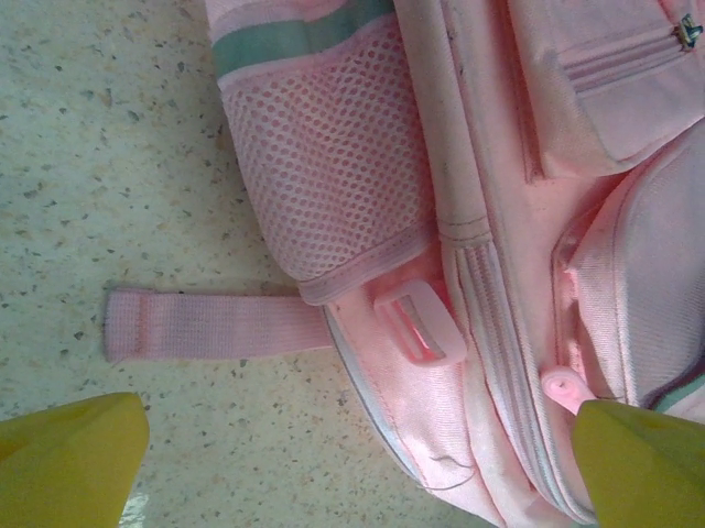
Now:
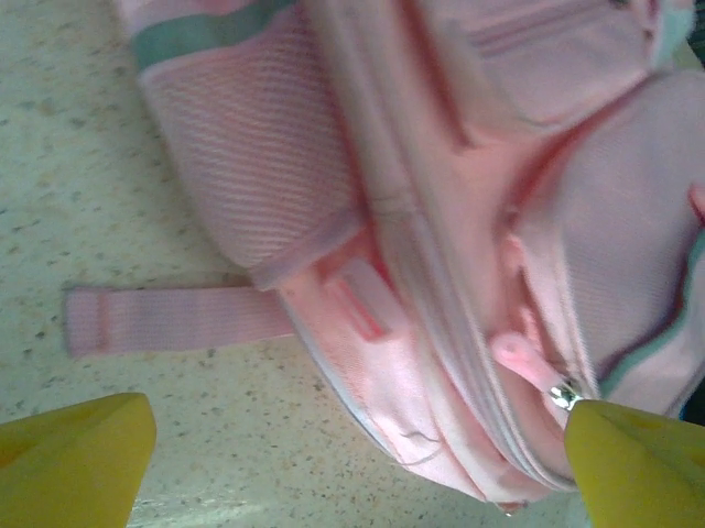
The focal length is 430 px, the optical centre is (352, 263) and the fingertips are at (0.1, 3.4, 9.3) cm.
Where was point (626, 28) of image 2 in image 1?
[691, 71]
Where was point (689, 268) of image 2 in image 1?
out of view
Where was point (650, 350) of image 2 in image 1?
[687, 391]
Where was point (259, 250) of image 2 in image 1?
[316, 264]
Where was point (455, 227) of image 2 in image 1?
[520, 256]
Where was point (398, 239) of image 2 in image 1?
[466, 264]
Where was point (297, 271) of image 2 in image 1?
[352, 287]
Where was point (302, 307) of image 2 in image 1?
[347, 323]
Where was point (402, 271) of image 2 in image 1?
[467, 297]
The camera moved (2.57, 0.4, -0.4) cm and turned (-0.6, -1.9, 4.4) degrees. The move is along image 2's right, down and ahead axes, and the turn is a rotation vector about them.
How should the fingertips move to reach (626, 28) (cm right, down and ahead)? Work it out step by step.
In image 1: (691, 71)
Lens distortion: small
Without the rotation = (691, 71) rotated by (0.6, 1.9, -4.4) degrees = (700, 33)
Shift in x = 700 - 626 = 74 px
Pixels from centre = 700 - 352 = 348 px
Depth = (focal length * move right - pixels from centre * move ahead) / shift = (430 * 2.57 - 348 * (-0.4)) / 74 = (1105.1 - (-139.2)) / 74 = 1244.3 / 74 = 16.8 cm
Right of the camera ≈ 10.8 cm
Down from the camera ≈ -9.3 cm
Offset = (right, down, depth) - fingertips = (10.8, -9.3, 16.8) - (0.1, 3.4, 9.3) = (10.7, -12.7, 7.5) cm
If I closed now, would that point be between the fingertips? no
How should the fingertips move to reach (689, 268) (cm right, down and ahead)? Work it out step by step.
In image 1: out of view, so can't triangulate
Depth by eye ≈ 22.0 cm
Right of the camera ≈ 17.5 cm
Down from the camera ≈ 0.3 cm
Offset = (right, down, depth) - fingertips = (17.5, 0.3, 22.0) - (0.1, 3.4, 9.3) = (17.4, -3.1, 12.7) cm
If I closed now, would that point be between the fingertips? no
